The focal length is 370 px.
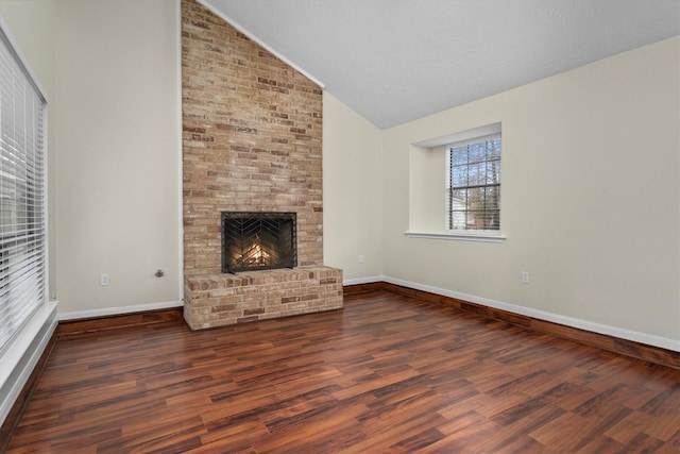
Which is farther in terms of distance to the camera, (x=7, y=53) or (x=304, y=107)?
(x=304, y=107)

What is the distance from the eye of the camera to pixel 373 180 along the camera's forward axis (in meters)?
5.48

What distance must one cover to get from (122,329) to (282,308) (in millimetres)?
1552

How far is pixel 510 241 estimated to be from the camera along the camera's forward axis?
12.5ft

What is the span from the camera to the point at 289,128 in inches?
185

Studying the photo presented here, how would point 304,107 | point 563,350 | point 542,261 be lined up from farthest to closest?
point 304,107, point 542,261, point 563,350

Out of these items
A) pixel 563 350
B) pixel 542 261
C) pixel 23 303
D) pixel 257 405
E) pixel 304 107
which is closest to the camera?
pixel 257 405

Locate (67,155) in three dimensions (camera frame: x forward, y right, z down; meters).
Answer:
(3.52, -2.57, -0.67)

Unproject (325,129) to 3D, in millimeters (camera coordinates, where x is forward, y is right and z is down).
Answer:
(5039, -193, -1318)

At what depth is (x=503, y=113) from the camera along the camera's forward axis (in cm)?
387

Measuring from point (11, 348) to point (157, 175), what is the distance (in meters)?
2.18

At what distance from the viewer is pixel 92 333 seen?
351 centimetres

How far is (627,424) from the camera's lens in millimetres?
1933

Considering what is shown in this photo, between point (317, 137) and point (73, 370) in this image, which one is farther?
point (317, 137)

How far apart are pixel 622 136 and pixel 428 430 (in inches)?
106

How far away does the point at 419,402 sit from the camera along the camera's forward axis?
2154 mm

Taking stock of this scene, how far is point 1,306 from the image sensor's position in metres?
2.08

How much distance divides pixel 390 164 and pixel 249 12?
8.54 feet

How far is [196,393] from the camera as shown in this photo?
2275 mm

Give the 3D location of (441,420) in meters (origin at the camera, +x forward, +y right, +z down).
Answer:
(1.97, 0.53, 1.02)

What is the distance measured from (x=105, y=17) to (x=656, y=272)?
5.31m

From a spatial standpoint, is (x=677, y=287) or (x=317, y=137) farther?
(x=317, y=137)

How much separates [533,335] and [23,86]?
442cm
